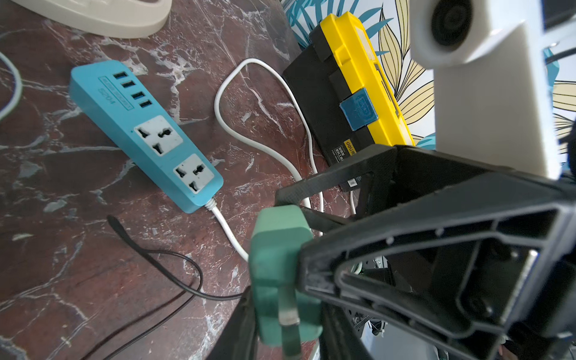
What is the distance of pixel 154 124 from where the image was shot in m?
0.210

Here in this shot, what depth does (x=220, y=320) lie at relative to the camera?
22.9 cm

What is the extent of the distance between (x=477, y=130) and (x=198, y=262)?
0.259 metres

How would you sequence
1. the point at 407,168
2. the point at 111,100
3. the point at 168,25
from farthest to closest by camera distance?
the point at 168,25
the point at 111,100
the point at 407,168

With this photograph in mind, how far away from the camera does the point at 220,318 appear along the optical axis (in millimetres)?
229

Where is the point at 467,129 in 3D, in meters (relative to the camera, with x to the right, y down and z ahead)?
(0.089, -0.023, 0.099)

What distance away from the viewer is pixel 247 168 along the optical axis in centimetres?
32.8

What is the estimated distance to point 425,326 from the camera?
76 mm

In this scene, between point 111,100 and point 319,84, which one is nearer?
point 111,100

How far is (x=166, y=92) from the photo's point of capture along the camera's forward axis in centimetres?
26.4

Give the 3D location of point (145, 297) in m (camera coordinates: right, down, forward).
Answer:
(-0.133, 0.103, 0.187)

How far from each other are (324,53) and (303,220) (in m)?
0.414

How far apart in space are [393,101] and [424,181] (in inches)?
17.86

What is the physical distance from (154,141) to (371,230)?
22.1 cm

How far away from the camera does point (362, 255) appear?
67mm

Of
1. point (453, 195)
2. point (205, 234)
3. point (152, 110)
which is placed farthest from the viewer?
point (205, 234)

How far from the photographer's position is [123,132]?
0.189 m

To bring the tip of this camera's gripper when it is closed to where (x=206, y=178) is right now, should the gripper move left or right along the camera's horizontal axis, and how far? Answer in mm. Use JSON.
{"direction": "left", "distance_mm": 95}

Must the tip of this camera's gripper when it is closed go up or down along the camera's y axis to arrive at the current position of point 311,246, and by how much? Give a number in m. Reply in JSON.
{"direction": "up", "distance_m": 0.029}

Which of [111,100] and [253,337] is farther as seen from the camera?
[111,100]

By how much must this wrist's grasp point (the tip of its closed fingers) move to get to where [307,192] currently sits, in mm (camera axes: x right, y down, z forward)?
(12, -43, 23)

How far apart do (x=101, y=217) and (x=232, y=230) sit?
5.31 inches

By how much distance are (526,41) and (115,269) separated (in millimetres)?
285

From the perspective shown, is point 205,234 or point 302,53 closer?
point 205,234

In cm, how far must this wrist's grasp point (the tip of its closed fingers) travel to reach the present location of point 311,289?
3.2

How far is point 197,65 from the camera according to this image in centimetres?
31.5

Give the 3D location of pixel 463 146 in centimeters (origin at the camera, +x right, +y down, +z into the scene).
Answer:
(9.1, -1.6, 10.4)
